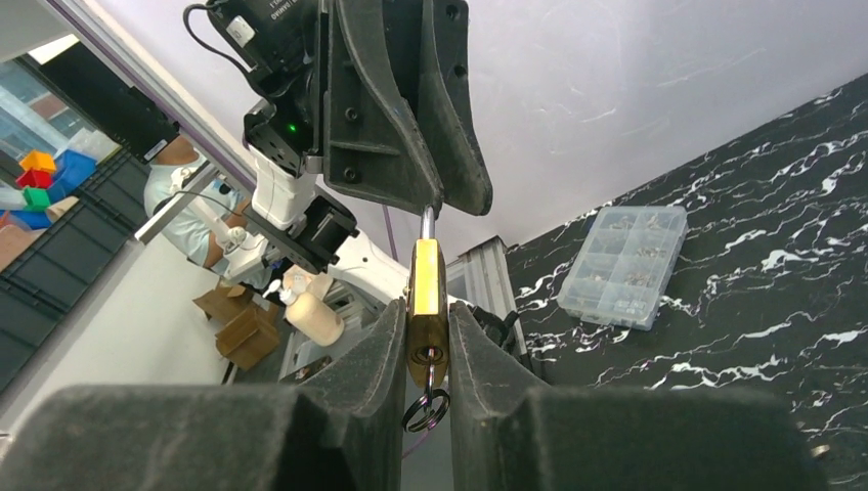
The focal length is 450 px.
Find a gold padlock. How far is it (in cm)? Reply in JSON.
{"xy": [426, 301], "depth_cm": 12.2}
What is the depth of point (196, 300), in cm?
257.9
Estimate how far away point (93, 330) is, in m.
2.044
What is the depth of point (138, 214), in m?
2.510
